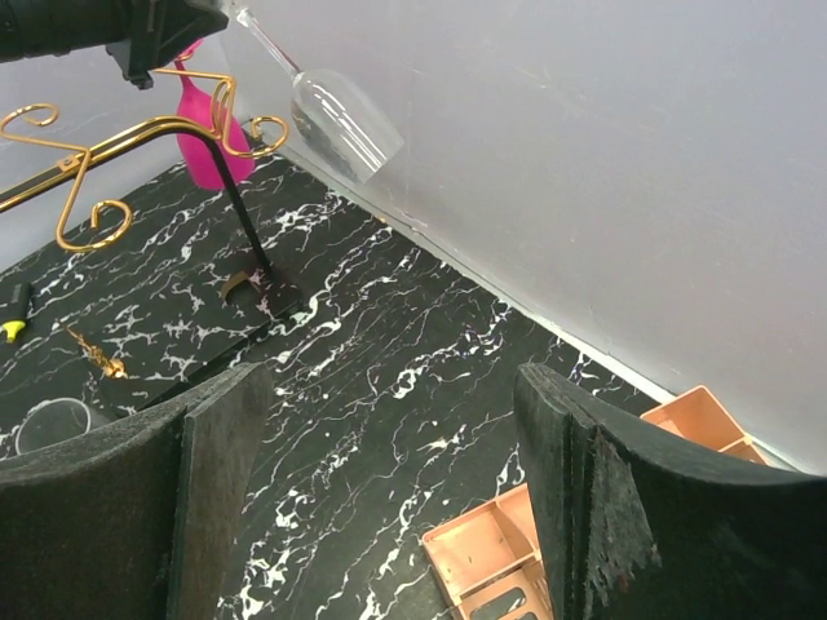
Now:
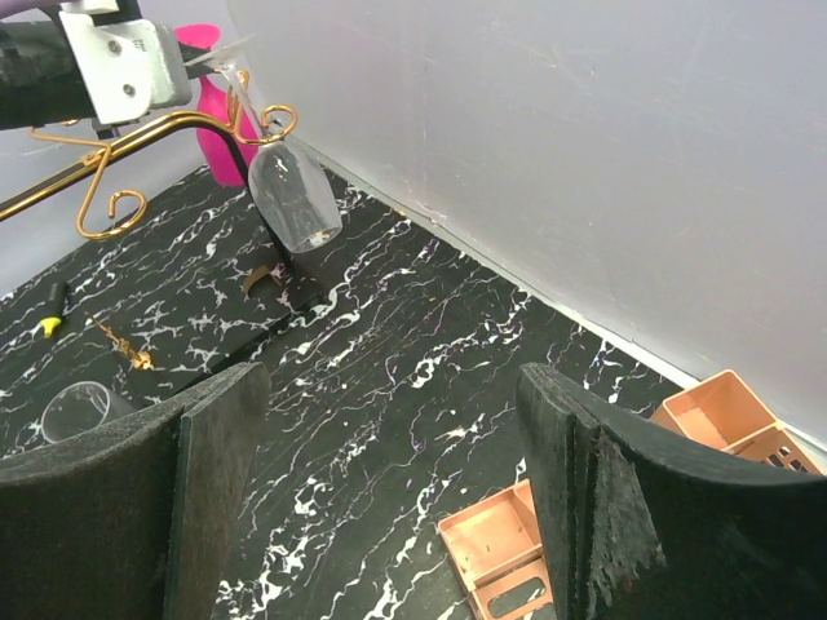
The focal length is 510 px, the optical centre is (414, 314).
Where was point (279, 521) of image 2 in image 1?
[260, 534]
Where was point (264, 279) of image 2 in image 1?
[242, 285]
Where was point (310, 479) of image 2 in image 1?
[292, 491]
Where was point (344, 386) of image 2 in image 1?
[325, 396]
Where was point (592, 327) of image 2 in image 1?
[570, 339]
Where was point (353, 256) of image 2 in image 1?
[334, 263]
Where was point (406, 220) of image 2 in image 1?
[387, 227]
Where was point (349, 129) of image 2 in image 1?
hidden
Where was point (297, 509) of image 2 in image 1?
[279, 522]
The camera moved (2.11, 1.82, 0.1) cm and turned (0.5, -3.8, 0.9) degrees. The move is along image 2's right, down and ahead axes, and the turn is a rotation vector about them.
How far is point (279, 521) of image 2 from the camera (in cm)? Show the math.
Match in image 1: (260, 534)
Lens distortion: small
Corrected for the turn = (260, 534) rotated by (-0.5, 3.8, -0.9) degrees = (299, 538)
Disparity in x = 299 - 279 = 20 px
Pixels from centre = 299 - 414 = -115 px
Depth = (focal length · move right - pixels from centre · move ahead) / disparity = (510 · 2.11 - (-115) · 0.1) / 20 = (1076.1 - (-11.5)) / 20 = 1087.6 / 20 = 54.4 cm
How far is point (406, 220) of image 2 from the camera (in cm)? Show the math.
Match in image 1: (387, 227)
Lens distortion: small
Corrected for the turn = (387, 227) rotated by (-0.5, 3.8, -0.9) degrees = (420, 232)
Disparity in x = 420 - 406 = 14 px
Pixels from centre = 420 - 414 = 6 px
Depth = (focal length · move right - pixels from centre · move ahead) / disparity = (510 · 2.11 - 6 · 0.1) / 14 = (1076.1 - 0.6) / 14 = 1075.5 / 14 = 76.8 cm
